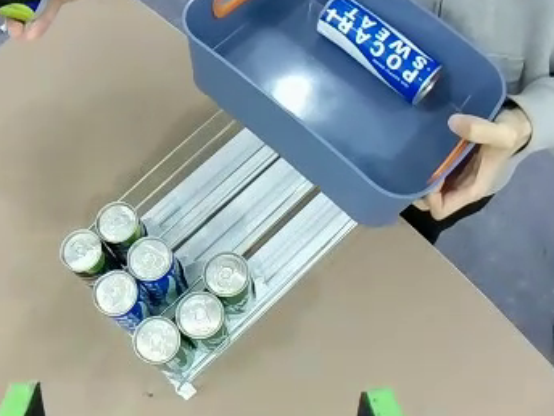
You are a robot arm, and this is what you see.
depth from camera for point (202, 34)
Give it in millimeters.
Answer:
~563 mm.
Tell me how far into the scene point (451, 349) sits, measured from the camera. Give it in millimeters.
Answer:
~733 mm.
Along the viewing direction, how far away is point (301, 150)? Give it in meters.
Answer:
~0.534 m.
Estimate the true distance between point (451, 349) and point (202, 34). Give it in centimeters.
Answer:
~50.1 cm.
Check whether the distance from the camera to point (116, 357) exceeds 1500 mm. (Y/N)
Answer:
N.
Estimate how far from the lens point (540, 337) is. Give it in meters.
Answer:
~1.648 m.
